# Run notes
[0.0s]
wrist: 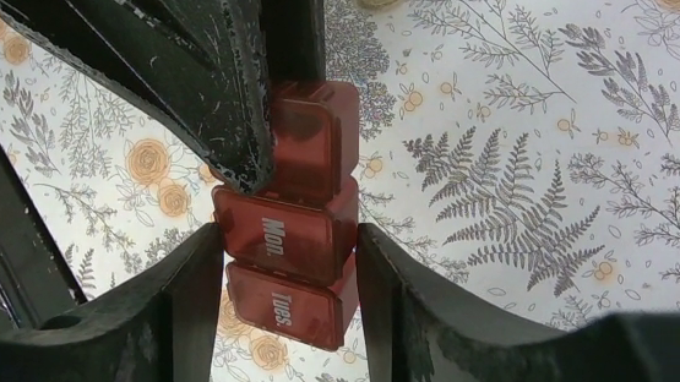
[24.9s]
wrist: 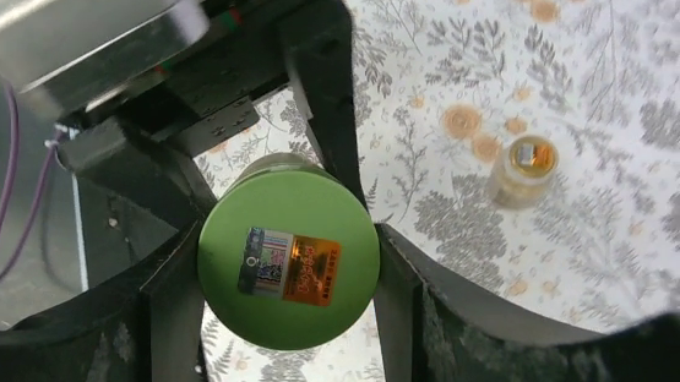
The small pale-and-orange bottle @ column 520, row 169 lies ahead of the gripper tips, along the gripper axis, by 0.175 metres.
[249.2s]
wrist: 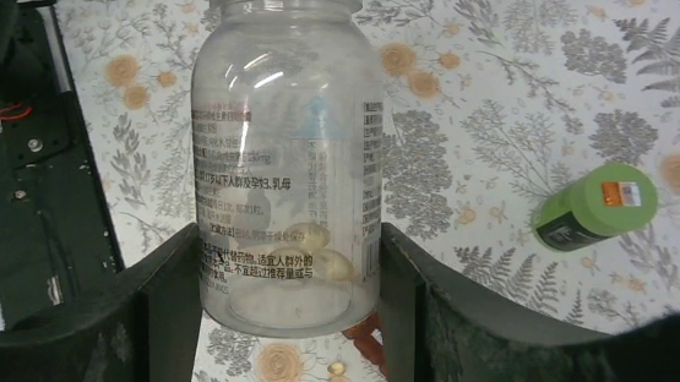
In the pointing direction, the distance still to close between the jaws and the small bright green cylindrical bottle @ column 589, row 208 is 0.118 metres.
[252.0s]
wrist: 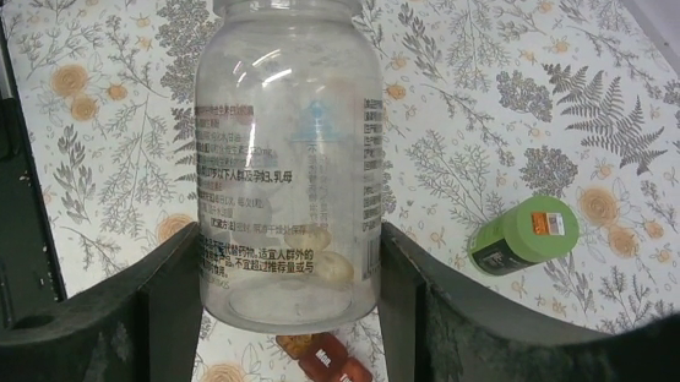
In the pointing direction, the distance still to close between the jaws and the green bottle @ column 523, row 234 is 0.120 metres.
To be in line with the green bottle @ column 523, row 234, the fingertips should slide 0.181 metres to the right.
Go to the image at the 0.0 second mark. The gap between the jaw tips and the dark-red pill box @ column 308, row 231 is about 0.023 metres.
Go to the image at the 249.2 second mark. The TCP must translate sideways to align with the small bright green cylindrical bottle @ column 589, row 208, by 0.213 metres to the right.
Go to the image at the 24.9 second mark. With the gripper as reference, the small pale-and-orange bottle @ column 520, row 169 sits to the right.
